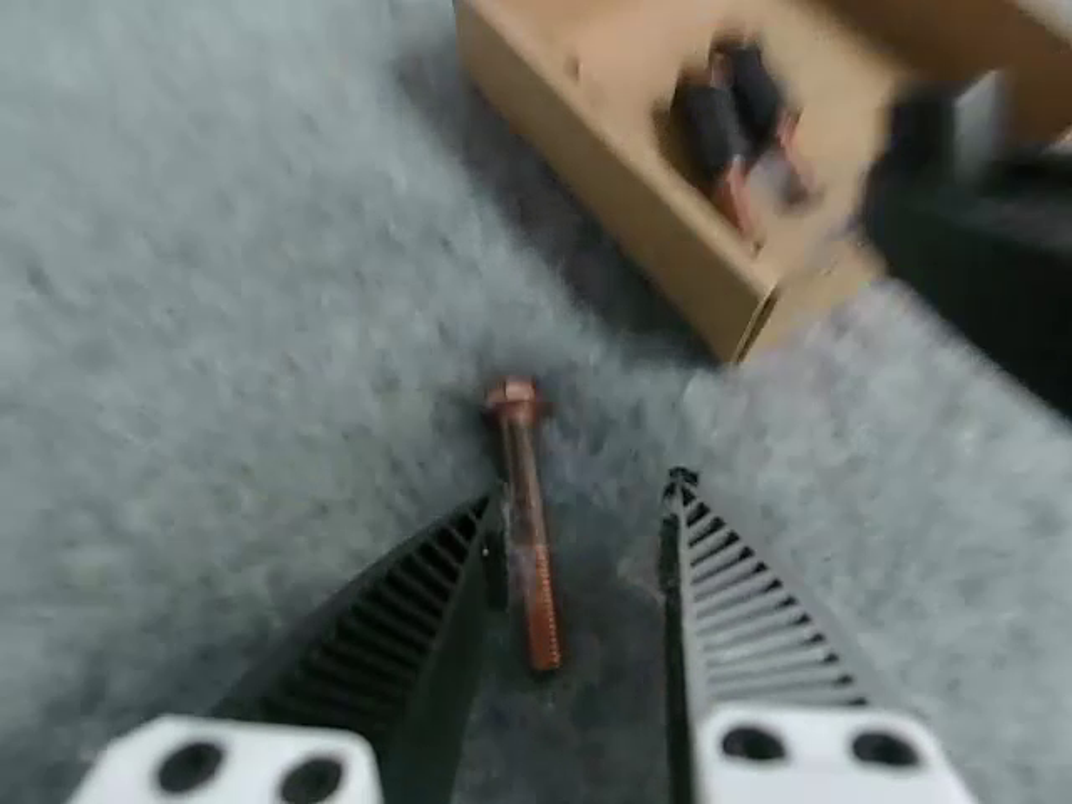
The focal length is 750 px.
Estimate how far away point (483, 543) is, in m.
0.120
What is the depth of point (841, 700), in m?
0.079
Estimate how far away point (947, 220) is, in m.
0.123
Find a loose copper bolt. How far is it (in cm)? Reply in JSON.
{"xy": [525, 561], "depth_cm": 19.5}
